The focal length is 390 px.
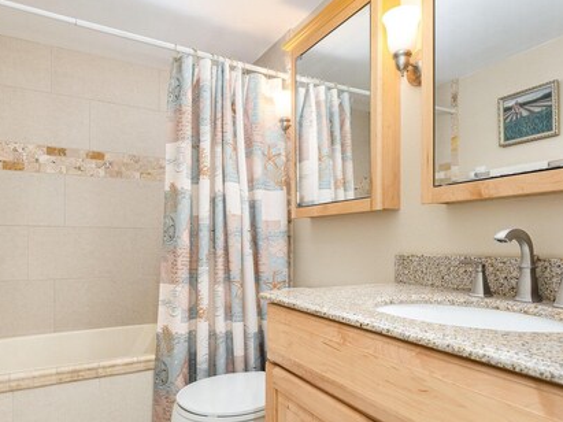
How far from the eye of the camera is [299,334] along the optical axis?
100cm

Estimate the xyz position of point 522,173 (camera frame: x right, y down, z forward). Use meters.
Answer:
(0.63, -0.09, 1.05)

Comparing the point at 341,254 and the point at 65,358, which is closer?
the point at 341,254

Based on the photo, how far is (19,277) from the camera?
2.26 meters

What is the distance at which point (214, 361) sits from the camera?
1.79 m

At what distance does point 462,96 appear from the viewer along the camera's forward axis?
1.25 metres

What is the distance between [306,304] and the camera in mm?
962

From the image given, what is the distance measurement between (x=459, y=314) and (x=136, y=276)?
2135 mm

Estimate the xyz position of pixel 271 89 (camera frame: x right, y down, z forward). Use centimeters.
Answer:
(-5, -61, 207)

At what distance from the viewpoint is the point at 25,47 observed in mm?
2384

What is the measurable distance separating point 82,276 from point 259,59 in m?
1.76

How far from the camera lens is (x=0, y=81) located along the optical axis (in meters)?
2.31

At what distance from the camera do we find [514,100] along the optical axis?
43.8 inches

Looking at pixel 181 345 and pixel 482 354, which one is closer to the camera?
pixel 482 354

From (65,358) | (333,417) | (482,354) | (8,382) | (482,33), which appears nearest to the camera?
(482,354)

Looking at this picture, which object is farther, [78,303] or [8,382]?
[78,303]

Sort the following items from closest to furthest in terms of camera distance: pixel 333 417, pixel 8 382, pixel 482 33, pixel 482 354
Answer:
1. pixel 482 354
2. pixel 333 417
3. pixel 482 33
4. pixel 8 382

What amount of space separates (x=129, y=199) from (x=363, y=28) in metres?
1.81

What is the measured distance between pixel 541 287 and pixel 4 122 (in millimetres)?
2714

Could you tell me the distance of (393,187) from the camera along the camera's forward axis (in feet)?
4.81

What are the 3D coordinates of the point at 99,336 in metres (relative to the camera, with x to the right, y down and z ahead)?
(-1.14, 0.79, 2.40)

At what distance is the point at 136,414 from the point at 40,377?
0.44 m

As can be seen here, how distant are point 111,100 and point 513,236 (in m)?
2.47
